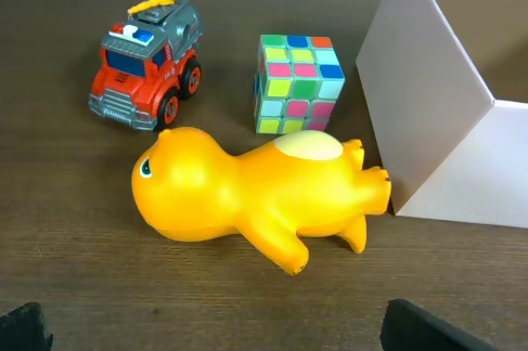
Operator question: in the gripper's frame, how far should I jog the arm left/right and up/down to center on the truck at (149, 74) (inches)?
Left by 2.0 in / up by 1.6 in

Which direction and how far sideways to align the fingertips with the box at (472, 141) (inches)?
Right by 5.3 in

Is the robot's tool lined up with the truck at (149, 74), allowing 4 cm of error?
No

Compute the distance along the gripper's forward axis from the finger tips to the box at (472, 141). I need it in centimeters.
Roughly 10.9 cm

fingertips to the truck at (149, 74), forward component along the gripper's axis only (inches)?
Roughly 7.5 in

